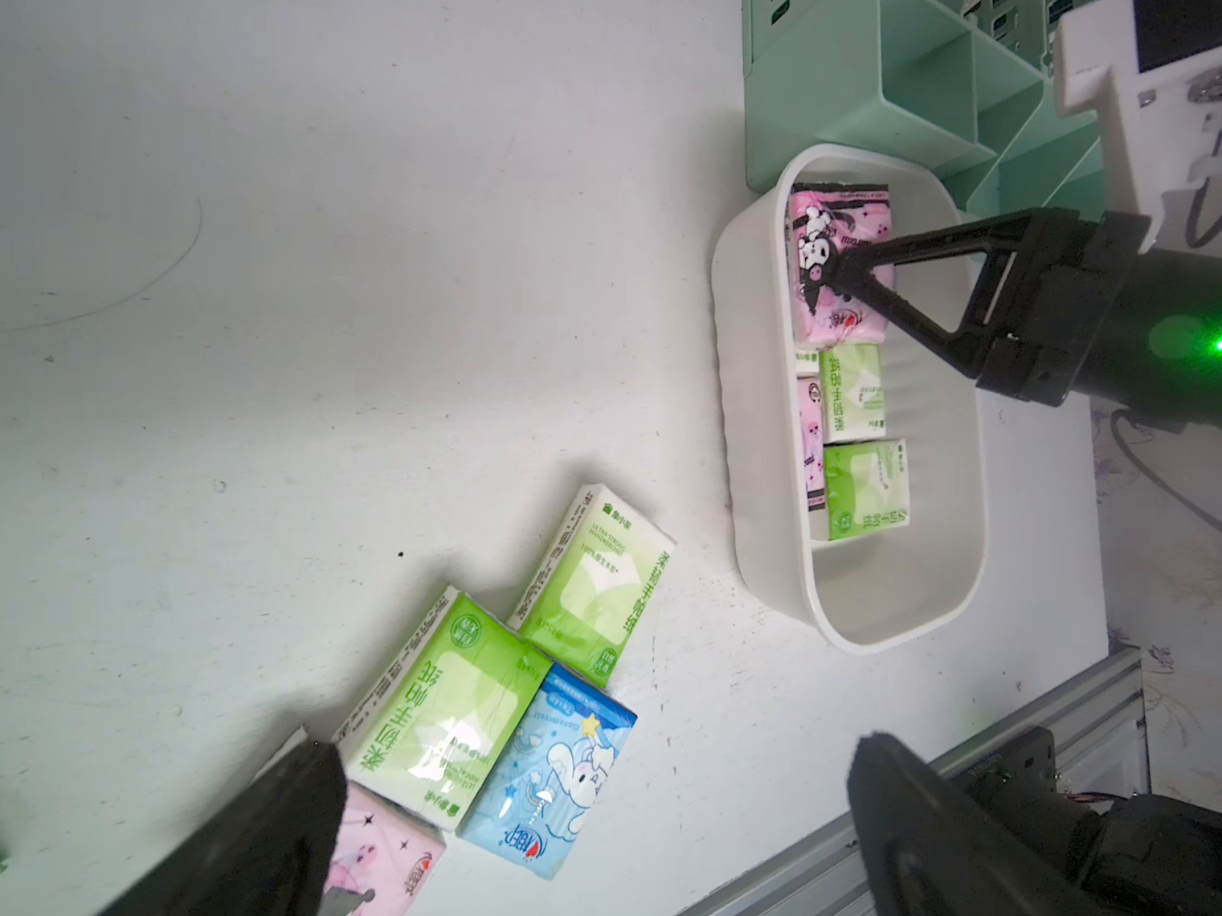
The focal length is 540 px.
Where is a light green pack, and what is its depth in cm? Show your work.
Location: (580, 608)
Opposite edges: (545, 555), (644, 609)
Size in the image = √((644 - 545)² + (609 - 555)²) = 113 px
True size ≈ 5.3 cm
Distance = focal length × true size / size in the image = 540 × 5.3 / 113 = 25.3 cm
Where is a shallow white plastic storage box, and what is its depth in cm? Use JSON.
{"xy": [901, 565], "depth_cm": 34.8}
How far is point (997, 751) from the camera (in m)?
0.45
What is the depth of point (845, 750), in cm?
36.5
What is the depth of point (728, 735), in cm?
31.7
